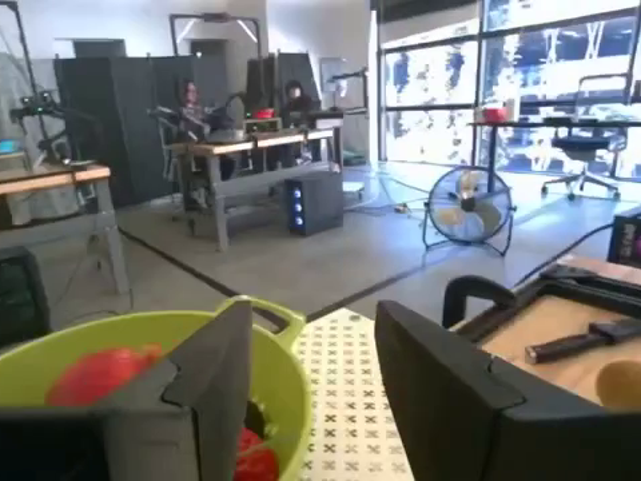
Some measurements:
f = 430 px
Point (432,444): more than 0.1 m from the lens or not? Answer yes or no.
No
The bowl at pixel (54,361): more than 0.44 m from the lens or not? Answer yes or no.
No
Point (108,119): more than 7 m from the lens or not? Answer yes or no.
No
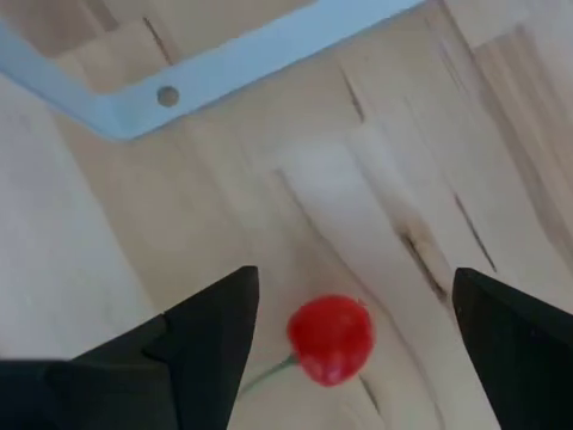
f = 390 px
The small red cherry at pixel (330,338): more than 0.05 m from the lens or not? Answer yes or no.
Yes
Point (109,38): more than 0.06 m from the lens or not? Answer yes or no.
Yes
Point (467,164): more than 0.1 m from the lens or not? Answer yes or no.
Yes
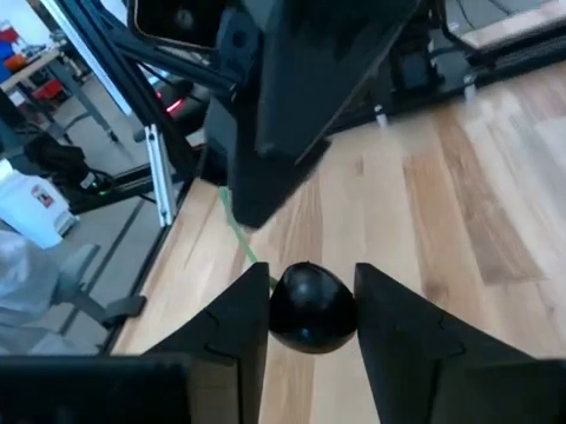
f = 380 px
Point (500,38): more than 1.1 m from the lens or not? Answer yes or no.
No
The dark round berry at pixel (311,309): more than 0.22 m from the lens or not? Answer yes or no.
No
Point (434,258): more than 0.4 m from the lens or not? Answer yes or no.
No
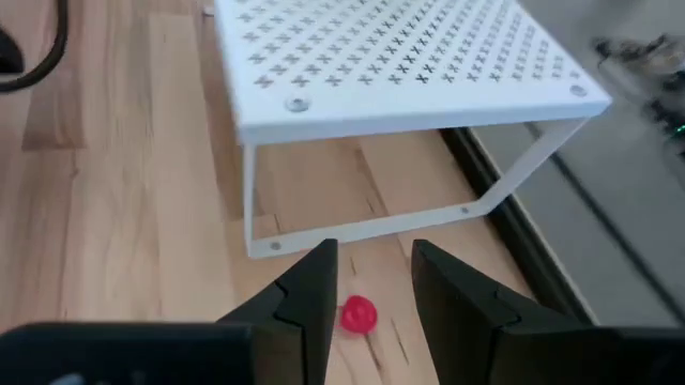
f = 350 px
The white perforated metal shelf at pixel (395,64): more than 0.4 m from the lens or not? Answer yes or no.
No
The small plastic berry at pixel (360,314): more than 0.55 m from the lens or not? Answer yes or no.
No
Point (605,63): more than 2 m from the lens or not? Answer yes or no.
Yes
